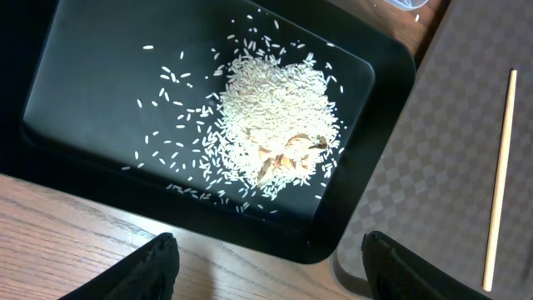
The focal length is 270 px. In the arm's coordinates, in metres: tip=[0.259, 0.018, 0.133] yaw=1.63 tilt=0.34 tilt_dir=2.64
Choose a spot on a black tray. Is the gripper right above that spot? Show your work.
Black tray: at (48, 157)
Going straight down, the gripper lands at: (236, 163)
Error right in the picture: about -0.143 m
Error up in the picture: about 0.007 m
Picture right, in the arm's axes = (cos(yaw), sin(yaw)) = (cos(1.63), sin(1.63)) = (-0.059, 0.998)
Picture up, in the arm's axes = (-sin(yaw), cos(yaw)) = (-0.998, -0.059)
Move = error right * picture right + error up * picture up = -0.143 * (-0.059, 0.998) + 0.007 * (-0.998, -0.059) = (0.001, -0.143) m
Target = tip + move = (0.259, 0.018) + (0.001, -0.143) = (0.260, -0.125) m
Length of the move = sqrt(0.001^2 + (-0.143)^2) = 0.143 m
Lined up (within 0.02 m)? 0.143 >= 0.02, so no
